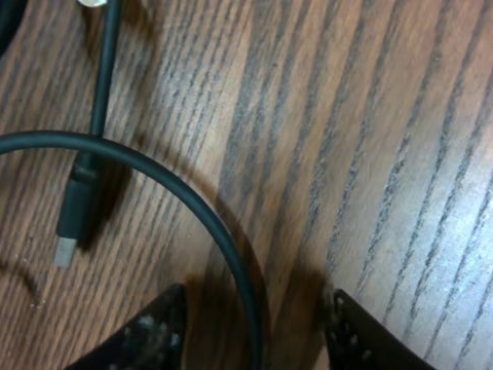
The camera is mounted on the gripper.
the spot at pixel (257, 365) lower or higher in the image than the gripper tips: lower
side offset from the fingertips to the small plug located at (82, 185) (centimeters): left 4.6
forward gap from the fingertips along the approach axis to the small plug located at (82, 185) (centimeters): 0.8
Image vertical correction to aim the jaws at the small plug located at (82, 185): up
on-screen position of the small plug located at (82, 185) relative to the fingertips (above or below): above
